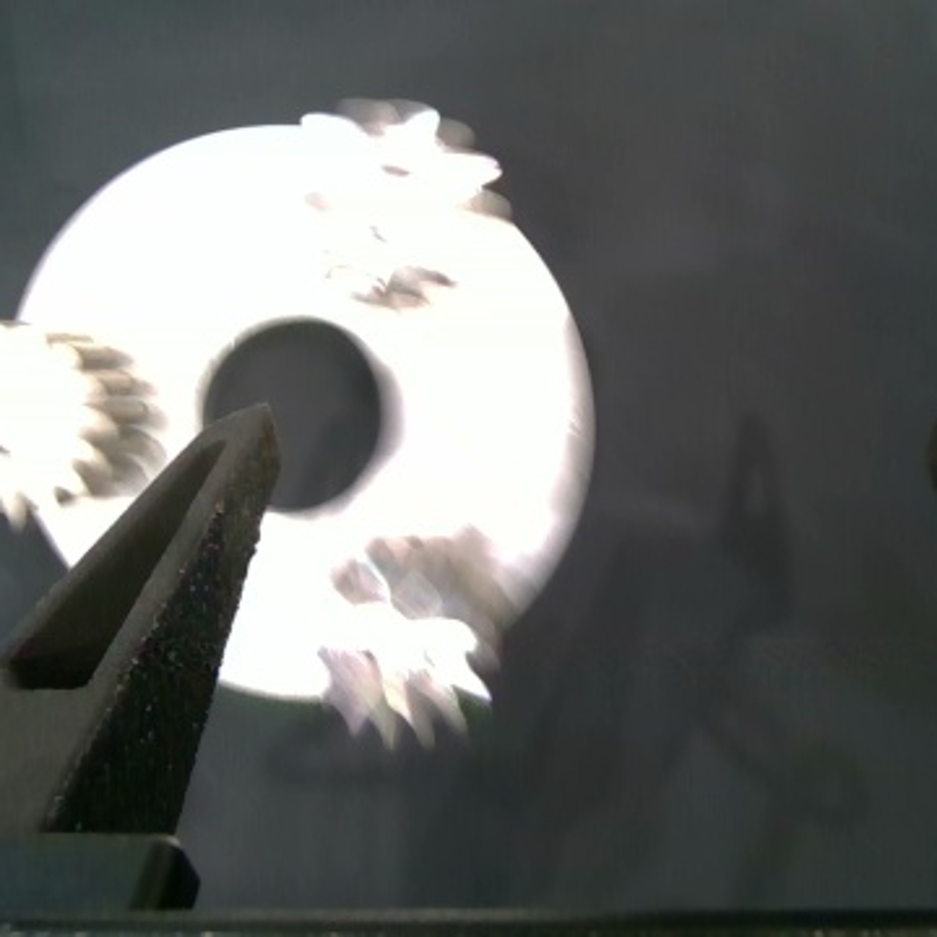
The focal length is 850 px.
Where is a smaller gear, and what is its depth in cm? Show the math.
Position in the image: (35, 438)
Opposite edges: (2, 324), (55, 504)
Apparent size = sqrt((55 - 2)**2 + (504 - 324)**2) = 188 px
True size ~ 3.9 cm
Distance = focal length * true size / apparent size = 850 * 3.9 / 188 = 17.6 cm
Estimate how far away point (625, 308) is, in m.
0.215
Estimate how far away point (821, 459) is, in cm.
22.1
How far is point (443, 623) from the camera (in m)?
0.186
